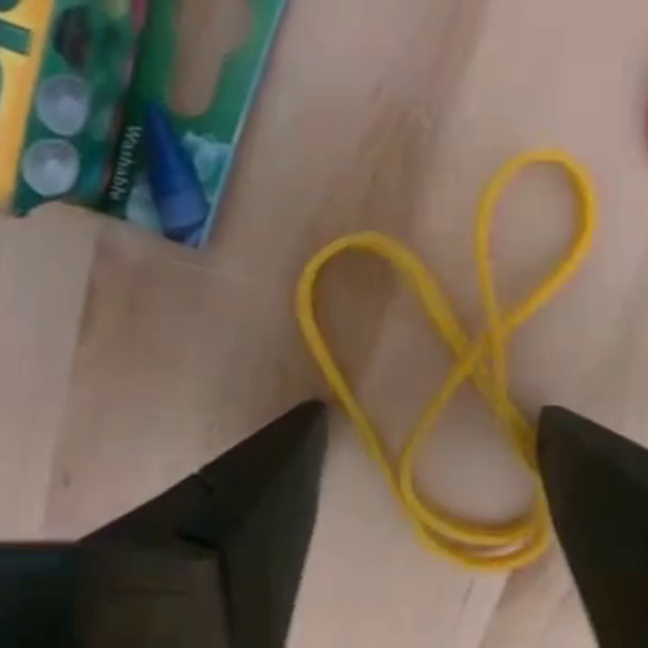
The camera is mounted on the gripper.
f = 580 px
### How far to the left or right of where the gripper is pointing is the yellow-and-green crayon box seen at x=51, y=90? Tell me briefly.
My estimate is 0.051 m left.

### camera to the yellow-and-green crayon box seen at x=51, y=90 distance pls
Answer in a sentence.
The yellow-and-green crayon box seen at x=51, y=90 sits about 0.069 m away.

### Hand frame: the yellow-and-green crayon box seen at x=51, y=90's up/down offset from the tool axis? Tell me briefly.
Jog 0.058 m up.

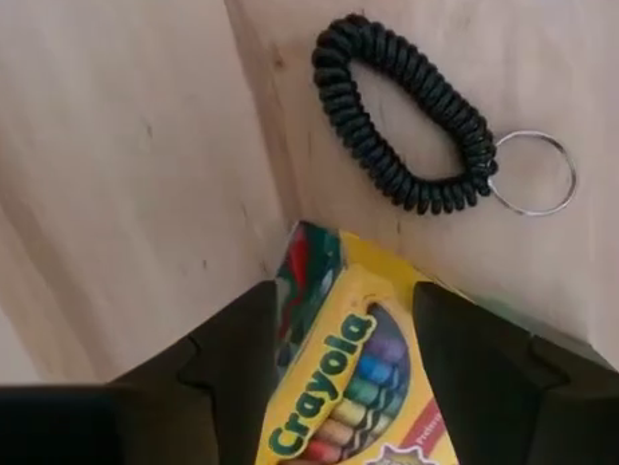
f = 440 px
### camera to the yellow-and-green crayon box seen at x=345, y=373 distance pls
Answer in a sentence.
The yellow-and-green crayon box seen at x=345, y=373 sits about 0.113 m away.

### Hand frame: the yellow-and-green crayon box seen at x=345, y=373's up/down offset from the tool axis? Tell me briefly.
Jog 0.019 m down.

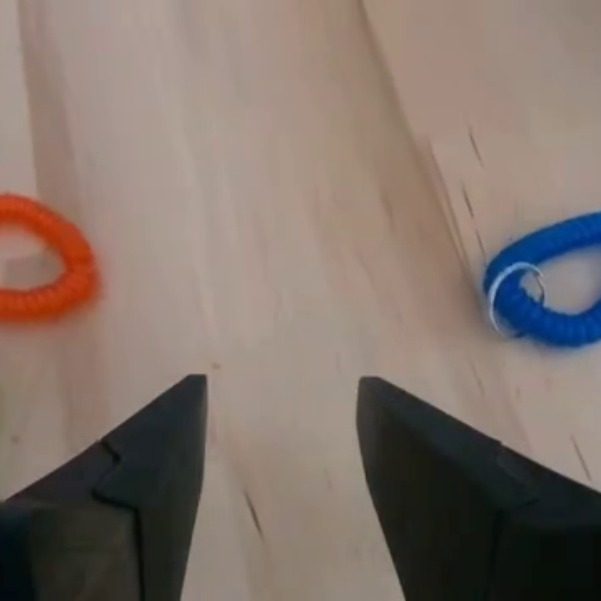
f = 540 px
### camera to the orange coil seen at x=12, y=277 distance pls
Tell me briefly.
The orange coil seen at x=12, y=277 sits about 0.183 m away.

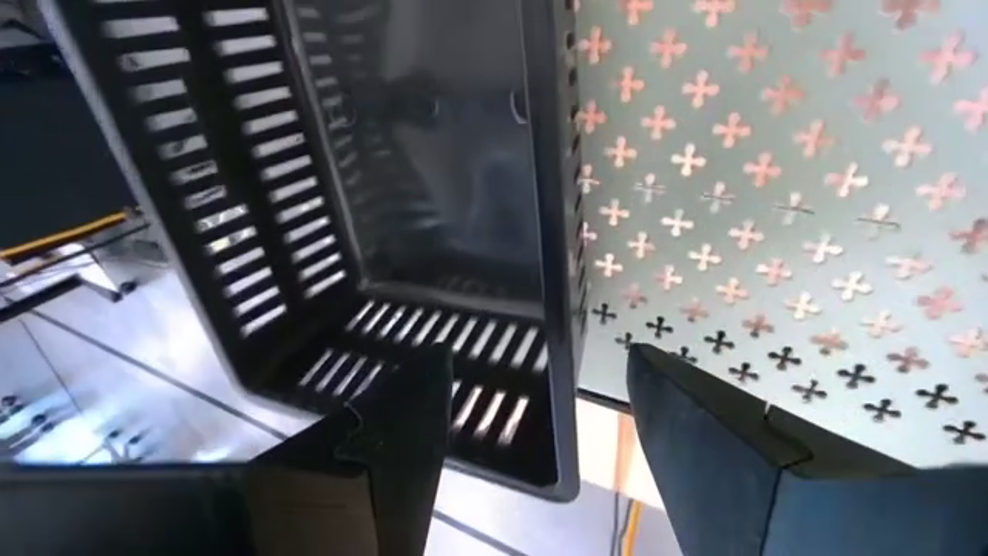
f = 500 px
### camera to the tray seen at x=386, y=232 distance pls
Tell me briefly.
The tray seen at x=386, y=232 sits about 0.356 m away.

